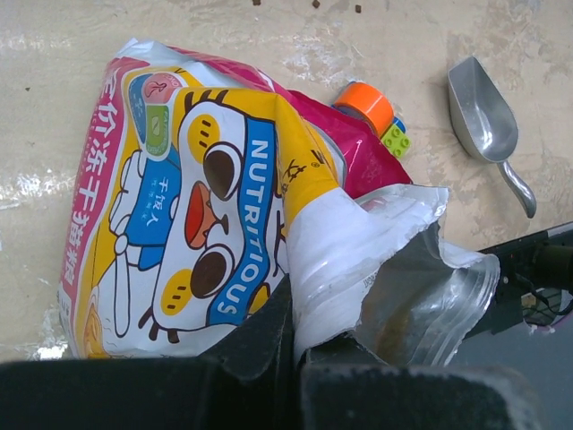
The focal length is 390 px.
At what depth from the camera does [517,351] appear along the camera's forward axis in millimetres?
541

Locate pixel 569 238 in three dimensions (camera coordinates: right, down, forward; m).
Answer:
(0.453, 0.038, 0.570)

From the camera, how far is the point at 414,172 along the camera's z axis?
479 millimetres

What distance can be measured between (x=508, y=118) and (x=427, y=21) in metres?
0.166

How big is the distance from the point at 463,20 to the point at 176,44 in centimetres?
37.3

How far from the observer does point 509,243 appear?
53.6 centimetres

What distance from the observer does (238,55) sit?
40.4 cm

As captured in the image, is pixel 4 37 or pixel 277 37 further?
pixel 277 37

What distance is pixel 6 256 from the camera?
1.144ft

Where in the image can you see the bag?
(197, 197)

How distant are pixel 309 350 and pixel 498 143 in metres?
0.518

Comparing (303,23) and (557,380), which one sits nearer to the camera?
(303,23)

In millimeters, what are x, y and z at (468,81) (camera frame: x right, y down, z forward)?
(236, -172, 477)

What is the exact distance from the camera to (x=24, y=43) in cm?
34.7

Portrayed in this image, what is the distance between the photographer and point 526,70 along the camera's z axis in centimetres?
53.6

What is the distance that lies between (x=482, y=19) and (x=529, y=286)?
38.5cm

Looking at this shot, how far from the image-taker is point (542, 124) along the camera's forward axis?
1.808 feet

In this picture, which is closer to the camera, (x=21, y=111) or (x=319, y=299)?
(x=319, y=299)
